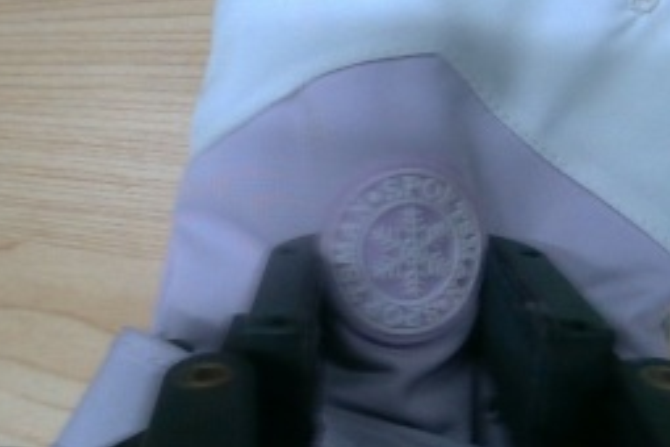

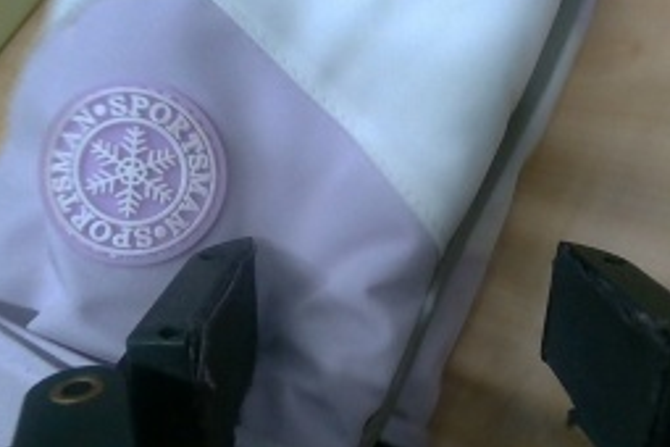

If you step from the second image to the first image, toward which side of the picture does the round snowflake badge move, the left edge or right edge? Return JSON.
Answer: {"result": "right edge"}
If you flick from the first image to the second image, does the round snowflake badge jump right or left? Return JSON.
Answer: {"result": "left"}
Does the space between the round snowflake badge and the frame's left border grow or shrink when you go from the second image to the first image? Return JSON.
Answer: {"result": "grow"}
